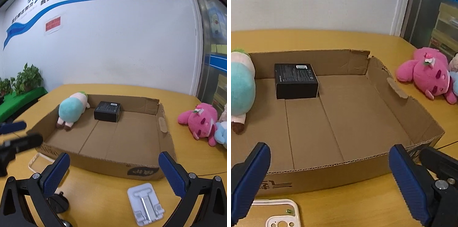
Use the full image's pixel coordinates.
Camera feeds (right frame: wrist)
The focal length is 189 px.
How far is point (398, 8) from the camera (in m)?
0.96
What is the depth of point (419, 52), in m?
0.67
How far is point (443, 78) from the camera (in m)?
0.49
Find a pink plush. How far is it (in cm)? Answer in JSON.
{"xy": [429, 70], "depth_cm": 50.2}
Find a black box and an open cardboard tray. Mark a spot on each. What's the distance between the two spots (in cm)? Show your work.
Black box: pixel (295, 80), depth ≈ 42.9 cm
Open cardboard tray: pixel (401, 93), depth ≈ 40.2 cm
Gap across the image ≈ 24.0 cm
Depth gap = 42.9 − 40.2 = 2.7 cm
Total distance = √(gap across the image² + depth gap²) = √(24.0² + 2.7²) = 24.2 cm
